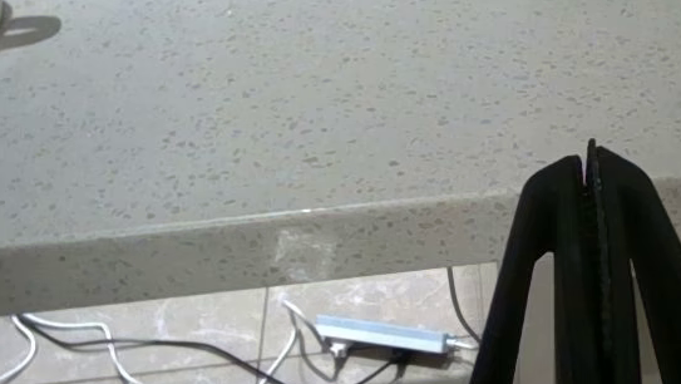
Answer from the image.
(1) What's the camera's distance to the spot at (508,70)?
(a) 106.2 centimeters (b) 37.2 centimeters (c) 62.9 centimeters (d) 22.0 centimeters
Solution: (b) 37.2 centimeters
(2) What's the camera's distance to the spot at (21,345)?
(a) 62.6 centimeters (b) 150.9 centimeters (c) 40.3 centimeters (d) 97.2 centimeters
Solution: (b) 150.9 centimeters
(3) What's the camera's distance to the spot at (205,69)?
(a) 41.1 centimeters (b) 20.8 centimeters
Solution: (a) 41.1 centimeters
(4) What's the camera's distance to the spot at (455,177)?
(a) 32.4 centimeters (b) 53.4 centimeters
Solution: (a) 32.4 centimeters
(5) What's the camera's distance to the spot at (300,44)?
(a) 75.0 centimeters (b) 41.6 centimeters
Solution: (b) 41.6 centimeters
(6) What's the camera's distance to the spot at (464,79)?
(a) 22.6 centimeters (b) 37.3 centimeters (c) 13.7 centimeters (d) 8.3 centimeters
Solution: (b) 37.3 centimeters
